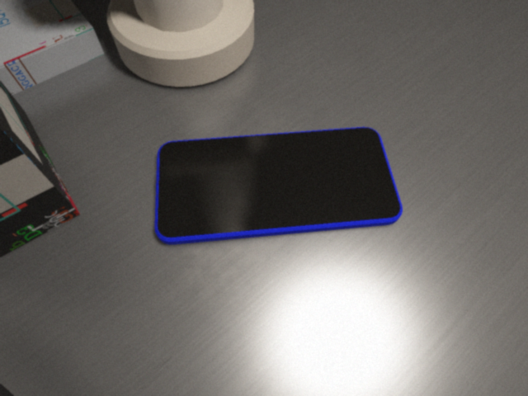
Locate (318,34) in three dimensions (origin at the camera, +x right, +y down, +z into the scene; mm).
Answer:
(49, -146, 341)

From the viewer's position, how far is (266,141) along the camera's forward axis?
274 millimetres

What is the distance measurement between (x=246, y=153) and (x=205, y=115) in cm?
5.3

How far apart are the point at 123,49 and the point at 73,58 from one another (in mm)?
51

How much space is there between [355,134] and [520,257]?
13.3 centimetres

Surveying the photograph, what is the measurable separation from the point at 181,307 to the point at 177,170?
9.1 cm

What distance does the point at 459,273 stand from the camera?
9.36 inches

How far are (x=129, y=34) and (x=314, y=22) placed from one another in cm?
16.3

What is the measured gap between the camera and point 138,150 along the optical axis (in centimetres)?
27.8

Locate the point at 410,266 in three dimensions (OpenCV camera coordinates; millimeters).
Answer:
(92, 43, 240)

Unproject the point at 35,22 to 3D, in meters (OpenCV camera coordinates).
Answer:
(-0.182, -0.139, 0.304)

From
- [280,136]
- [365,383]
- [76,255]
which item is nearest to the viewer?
[365,383]

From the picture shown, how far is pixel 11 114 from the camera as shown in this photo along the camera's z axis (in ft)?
0.734

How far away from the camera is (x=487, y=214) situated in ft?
0.845

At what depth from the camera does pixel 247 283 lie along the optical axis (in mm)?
233

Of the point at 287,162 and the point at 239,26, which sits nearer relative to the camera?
the point at 287,162

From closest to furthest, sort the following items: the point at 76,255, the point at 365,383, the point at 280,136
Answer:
the point at 365,383
the point at 76,255
the point at 280,136

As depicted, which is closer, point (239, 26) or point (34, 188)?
point (34, 188)

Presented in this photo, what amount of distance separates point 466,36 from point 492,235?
0.639 feet

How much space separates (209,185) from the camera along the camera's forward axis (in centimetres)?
25.6

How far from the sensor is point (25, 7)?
31.2 cm

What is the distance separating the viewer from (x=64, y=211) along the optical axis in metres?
0.241
